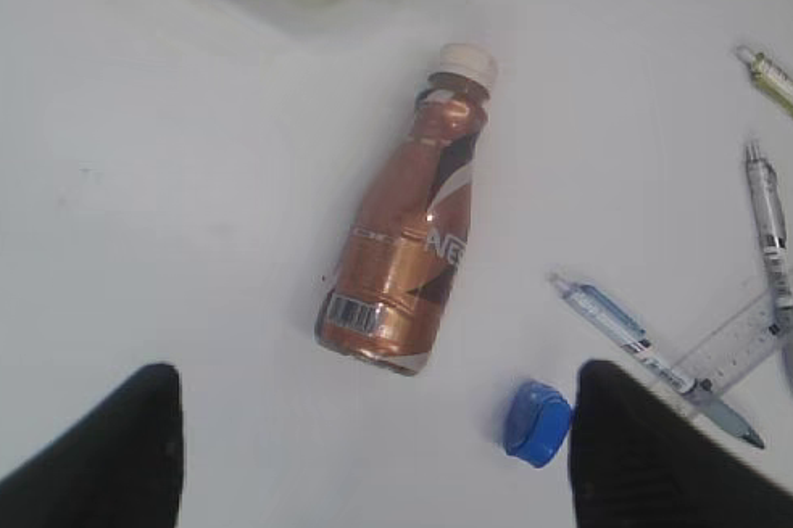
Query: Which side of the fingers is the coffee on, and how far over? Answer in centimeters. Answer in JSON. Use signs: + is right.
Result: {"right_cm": 1.5}
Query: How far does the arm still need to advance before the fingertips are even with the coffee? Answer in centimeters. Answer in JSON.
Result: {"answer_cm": 23.4}
